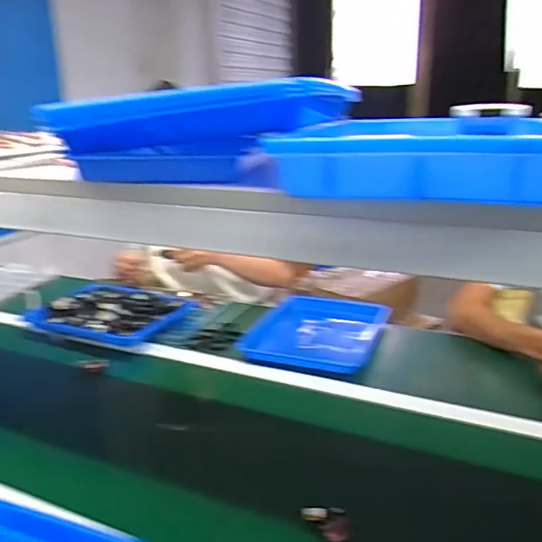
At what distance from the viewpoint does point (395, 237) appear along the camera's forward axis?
43.4 cm

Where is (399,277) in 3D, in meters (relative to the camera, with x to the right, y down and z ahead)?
(0.574, 0.029, 2.413)

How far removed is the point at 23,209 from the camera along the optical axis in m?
0.572

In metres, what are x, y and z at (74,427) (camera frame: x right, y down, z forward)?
(-0.435, 0.346, 1.202)

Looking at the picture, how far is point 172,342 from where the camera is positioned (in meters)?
1.084

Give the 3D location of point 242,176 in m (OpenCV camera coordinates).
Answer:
(-0.023, -0.078, 0.445)

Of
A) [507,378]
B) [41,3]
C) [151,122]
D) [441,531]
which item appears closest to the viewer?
[151,122]

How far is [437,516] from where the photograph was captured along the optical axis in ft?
3.857

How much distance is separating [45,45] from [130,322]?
5.492 feet

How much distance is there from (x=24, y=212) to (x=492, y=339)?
85.6 cm

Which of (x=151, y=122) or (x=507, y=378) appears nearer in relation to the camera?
(x=151, y=122)

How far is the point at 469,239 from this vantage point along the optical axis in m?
0.411

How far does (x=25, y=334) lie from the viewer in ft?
3.827

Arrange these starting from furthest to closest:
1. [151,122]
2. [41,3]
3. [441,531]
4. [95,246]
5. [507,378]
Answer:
[95,246]
[41,3]
[441,531]
[507,378]
[151,122]

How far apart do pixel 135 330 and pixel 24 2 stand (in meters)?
1.698

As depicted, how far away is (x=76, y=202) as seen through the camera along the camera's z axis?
1.805ft

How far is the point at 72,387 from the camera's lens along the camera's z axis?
1210mm

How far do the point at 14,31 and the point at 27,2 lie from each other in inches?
4.86

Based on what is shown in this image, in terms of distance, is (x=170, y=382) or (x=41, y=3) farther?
(x=41, y=3)

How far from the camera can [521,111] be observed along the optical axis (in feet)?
1.344

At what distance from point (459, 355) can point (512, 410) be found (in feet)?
0.575

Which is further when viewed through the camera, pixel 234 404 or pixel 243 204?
pixel 234 404

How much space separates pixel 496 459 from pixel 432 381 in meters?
0.217
